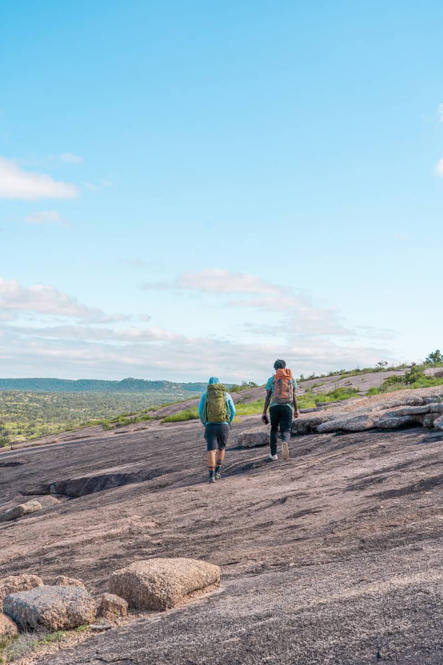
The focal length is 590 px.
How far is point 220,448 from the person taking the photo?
1334 cm

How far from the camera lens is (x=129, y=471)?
17.3 metres

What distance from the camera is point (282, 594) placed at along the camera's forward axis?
615cm

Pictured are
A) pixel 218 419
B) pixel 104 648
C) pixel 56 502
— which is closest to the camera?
pixel 104 648

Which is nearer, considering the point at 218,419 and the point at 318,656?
the point at 318,656

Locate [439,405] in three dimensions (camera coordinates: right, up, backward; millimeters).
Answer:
(5153, -1731, -13953)

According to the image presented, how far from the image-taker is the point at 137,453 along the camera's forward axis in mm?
20609

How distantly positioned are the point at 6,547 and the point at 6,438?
39.5 metres

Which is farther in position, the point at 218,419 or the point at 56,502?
the point at 56,502

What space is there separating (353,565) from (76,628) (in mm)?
3103

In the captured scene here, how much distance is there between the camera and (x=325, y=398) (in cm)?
3123

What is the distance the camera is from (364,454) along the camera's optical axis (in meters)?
12.7

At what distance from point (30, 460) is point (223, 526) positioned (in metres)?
18.6

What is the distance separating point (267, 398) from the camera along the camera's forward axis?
45.4 feet

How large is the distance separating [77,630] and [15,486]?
15818mm

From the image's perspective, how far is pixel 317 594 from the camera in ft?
19.5

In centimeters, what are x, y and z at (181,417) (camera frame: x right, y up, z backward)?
(-211, -451, -3159)

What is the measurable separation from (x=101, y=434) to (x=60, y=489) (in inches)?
558

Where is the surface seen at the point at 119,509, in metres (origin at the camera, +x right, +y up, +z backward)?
(-2.13, -3.70, -12.41)

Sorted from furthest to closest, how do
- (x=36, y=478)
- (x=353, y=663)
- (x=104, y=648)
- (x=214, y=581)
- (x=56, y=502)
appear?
(x=36, y=478)
(x=56, y=502)
(x=214, y=581)
(x=104, y=648)
(x=353, y=663)

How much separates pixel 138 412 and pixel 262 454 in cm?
3053

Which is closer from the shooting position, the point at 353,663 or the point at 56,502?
the point at 353,663

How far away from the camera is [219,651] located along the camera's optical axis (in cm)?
512
